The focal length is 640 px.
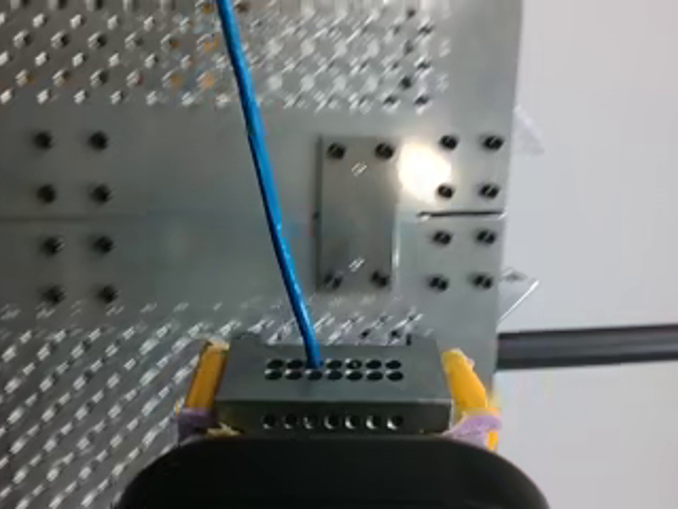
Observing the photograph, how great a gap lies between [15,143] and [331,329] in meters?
0.22

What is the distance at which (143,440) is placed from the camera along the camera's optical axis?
40.9 centimetres

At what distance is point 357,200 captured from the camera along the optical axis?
15.73 inches

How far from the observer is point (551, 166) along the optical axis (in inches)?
17.71

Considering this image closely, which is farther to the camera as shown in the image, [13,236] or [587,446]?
[587,446]

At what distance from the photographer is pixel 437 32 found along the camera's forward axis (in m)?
0.39

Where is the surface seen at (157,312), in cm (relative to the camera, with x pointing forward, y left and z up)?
(39.6, 11.3, -3.6)

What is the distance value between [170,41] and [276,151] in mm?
86

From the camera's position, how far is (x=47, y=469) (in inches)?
15.83

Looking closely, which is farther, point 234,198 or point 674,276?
point 674,276

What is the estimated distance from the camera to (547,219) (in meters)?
0.46

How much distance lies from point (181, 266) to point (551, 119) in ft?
0.88

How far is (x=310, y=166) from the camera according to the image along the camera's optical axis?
1.297 ft

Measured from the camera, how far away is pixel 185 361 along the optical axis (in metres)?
0.41

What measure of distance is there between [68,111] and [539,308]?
0.34 meters

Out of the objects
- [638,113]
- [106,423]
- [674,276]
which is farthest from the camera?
[674,276]

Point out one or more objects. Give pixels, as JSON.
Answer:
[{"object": "blue cable", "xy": [268, 191]}, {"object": "black connector block", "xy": [331, 401]}]

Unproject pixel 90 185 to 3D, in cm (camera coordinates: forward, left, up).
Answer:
(37.6, 14.7, 4.1)
